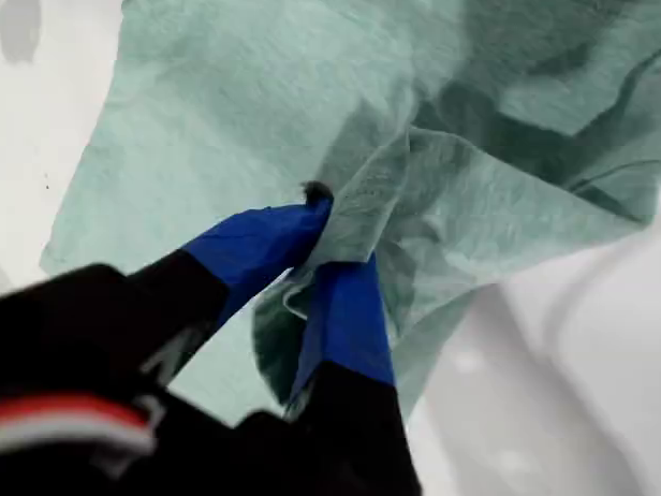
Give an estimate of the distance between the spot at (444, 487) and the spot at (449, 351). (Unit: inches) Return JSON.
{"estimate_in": 2.8}
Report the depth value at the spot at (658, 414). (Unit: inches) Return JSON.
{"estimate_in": 7.4}
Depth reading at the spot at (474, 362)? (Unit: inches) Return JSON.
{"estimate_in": 8.5}
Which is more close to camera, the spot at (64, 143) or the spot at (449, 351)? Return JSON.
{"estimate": "spot at (449, 351)"}
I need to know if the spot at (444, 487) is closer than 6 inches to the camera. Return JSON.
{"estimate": false}
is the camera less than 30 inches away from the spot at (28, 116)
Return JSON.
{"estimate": true}
